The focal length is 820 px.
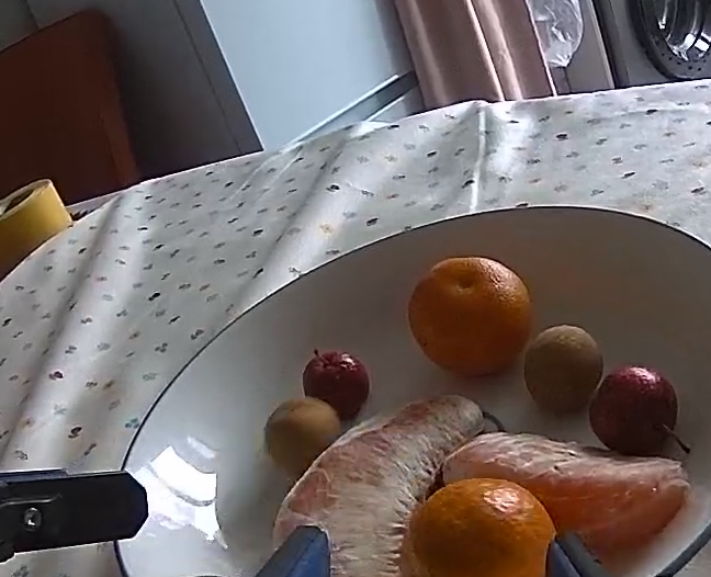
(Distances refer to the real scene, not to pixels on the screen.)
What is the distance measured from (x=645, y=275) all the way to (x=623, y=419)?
0.06m

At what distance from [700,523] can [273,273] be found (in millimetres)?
286

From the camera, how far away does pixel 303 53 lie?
3.828 ft

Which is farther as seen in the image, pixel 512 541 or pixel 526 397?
pixel 526 397

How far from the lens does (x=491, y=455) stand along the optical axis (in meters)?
0.22

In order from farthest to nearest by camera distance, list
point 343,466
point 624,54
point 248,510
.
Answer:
point 624,54
point 248,510
point 343,466

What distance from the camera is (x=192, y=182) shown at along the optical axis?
0.65 metres

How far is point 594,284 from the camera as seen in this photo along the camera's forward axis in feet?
0.92

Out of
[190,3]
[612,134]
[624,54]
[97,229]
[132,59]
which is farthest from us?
[624,54]

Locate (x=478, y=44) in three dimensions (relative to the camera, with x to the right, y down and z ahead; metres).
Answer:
(0.193, -0.396, 1.274)

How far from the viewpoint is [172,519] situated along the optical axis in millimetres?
248

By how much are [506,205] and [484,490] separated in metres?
0.24

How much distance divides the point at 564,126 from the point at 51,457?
0.34 meters

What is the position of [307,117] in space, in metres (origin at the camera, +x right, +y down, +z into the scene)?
(-0.072, -0.250, 1.185)

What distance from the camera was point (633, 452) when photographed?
22.1cm

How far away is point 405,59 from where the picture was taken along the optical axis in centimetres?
129.8

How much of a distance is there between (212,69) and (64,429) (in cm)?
81.1

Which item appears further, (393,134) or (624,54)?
(624,54)

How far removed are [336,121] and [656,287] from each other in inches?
39.68

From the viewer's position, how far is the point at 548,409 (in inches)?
10.20

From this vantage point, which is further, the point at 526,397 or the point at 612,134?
the point at 612,134

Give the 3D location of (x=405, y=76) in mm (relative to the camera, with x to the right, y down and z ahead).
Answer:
(77, -346, 1303)

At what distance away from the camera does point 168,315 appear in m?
0.44
